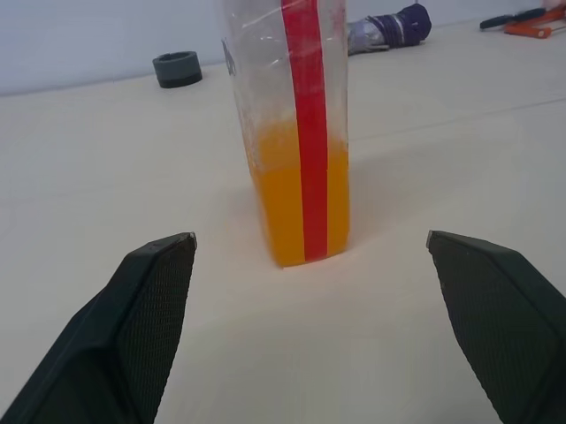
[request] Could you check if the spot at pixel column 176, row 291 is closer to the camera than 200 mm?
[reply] yes
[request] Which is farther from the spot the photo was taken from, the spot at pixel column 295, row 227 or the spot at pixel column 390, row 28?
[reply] spot at pixel column 390, row 28
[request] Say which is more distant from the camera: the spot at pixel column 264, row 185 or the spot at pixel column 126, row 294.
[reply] spot at pixel column 264, row 185
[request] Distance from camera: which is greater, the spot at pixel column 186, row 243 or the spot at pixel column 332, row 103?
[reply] spot at pixel column 332, row 103
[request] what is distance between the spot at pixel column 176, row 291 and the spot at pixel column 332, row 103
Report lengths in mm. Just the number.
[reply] 99
